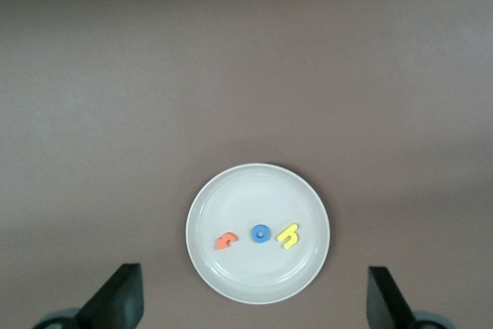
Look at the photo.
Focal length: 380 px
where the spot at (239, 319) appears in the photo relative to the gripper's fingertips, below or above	below
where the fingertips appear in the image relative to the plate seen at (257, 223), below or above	below
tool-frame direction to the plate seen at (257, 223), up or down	down
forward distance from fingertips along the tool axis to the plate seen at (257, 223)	0.37 m
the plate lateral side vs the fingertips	left
